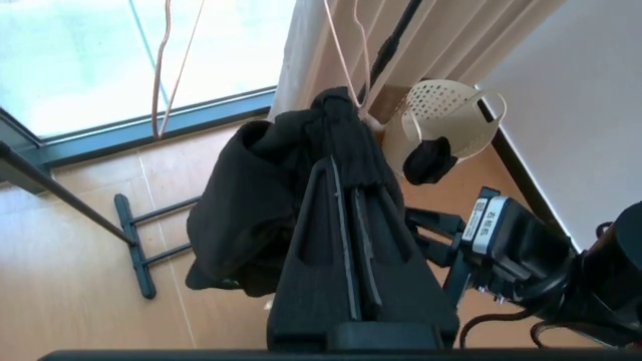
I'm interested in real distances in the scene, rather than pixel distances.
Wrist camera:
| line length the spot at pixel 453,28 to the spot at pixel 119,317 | 1.515 m |
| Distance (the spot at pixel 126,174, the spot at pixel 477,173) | 1.636 m |
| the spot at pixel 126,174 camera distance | 1.279 m |
